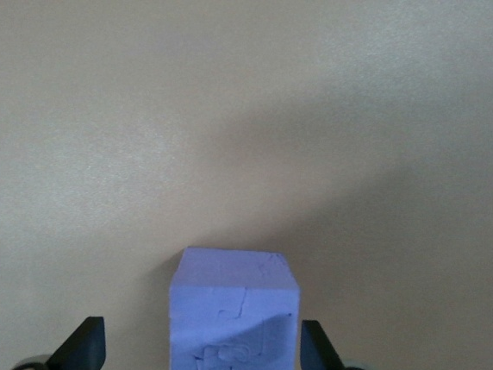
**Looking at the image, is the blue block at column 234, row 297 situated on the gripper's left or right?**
right

